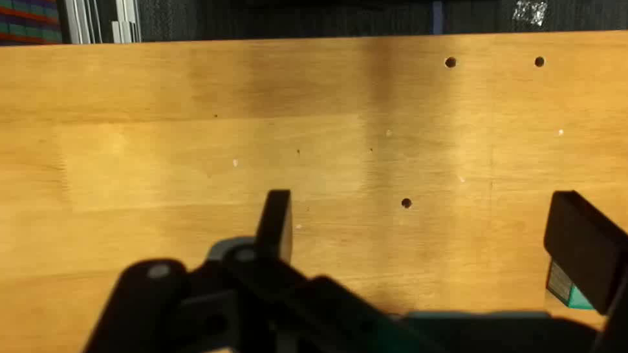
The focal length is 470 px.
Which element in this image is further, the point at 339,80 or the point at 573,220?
the point at 339,80

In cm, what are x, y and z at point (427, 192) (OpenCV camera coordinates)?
(10.8, 1.5, 44.5)

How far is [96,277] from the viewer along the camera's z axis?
44.8 cm

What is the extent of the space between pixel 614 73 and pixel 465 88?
145 millimetres

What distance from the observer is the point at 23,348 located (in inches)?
17.96

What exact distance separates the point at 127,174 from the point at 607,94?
17.80 inches

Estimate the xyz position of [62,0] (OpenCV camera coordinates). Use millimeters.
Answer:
(-483, -340, 939)

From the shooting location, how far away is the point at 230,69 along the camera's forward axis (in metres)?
0.42

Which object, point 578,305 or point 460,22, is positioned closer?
point 578,305

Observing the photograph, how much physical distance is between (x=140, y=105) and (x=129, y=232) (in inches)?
4.60

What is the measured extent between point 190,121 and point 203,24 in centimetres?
71.6

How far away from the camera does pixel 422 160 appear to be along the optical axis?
17.30 inches

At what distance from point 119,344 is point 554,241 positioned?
13.2 cm

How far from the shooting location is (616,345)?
74 millimetres

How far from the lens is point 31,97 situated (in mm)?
424

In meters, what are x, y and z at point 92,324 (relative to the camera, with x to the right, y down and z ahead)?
(-0.206, 0.138, 0.456)

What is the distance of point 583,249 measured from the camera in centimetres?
13.5

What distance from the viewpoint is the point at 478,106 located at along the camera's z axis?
432mm

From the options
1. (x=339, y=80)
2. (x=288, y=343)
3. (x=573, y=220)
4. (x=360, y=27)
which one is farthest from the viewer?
(x=360, y=27)

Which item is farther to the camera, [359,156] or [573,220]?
[359,156]

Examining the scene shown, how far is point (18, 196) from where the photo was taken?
439mm

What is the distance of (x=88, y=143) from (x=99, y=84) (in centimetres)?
5.3

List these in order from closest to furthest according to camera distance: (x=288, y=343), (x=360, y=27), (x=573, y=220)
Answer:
(x=288, y=343) → (x=573, y=220) → (x=360, y=27)
